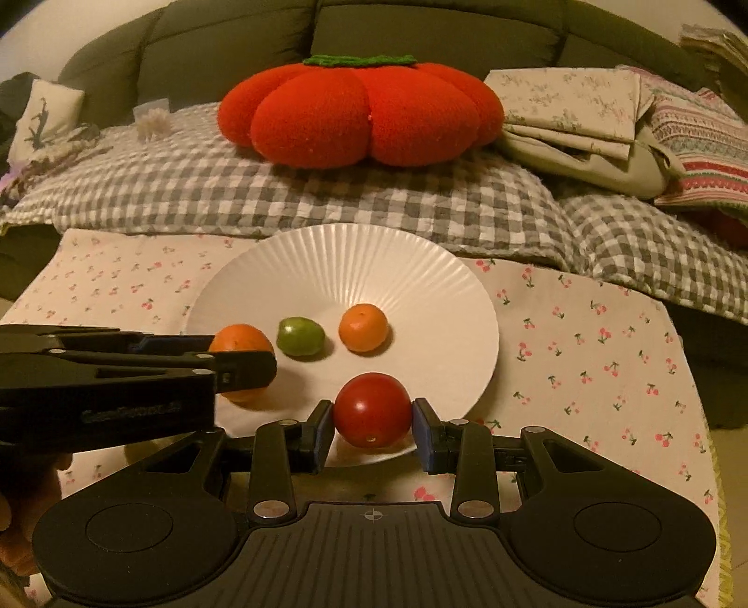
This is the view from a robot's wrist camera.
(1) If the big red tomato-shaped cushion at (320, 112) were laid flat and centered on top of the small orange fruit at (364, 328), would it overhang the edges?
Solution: Yes.
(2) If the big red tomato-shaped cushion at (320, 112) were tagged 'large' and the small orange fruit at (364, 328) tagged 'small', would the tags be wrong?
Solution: No.
